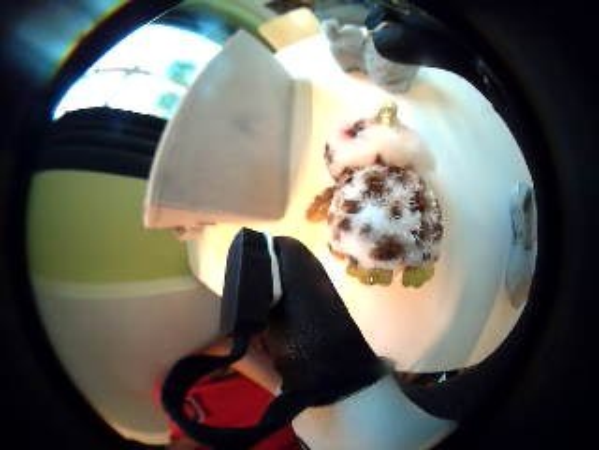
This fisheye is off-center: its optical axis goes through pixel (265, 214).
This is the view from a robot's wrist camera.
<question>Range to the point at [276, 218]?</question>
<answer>approx. 213 mm</answer>
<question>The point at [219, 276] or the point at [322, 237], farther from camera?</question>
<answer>the point at [219, 276]</answer>
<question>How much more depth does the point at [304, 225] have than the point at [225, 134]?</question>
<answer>approx. 57 mm</answer>
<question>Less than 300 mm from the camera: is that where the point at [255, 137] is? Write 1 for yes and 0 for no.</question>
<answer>1</answer>
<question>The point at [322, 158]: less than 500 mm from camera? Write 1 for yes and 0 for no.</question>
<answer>1</answer>
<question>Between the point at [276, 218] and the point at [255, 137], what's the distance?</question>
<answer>approx. 115 mm</answer>
